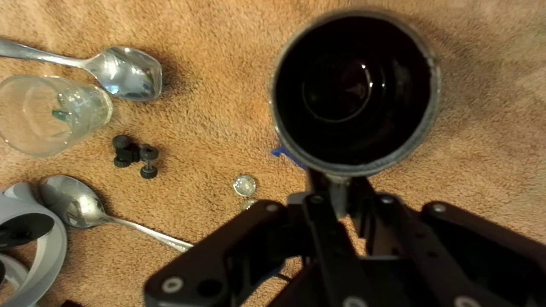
Query: Distance of point (x=266, y=29) from the lens?
Result: 23.3 cm.
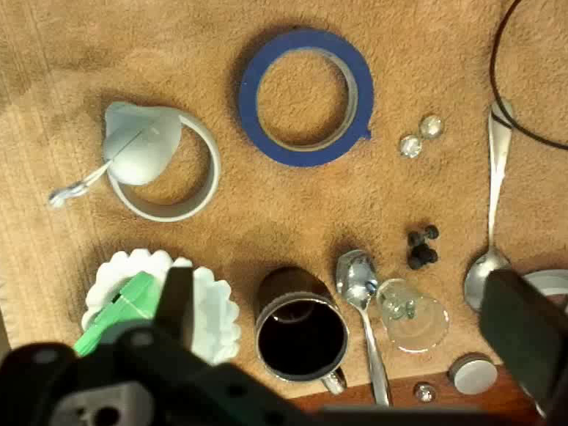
Query: Distance of point (x=37, y=270) from the lens?
Result: 46.2 cm.
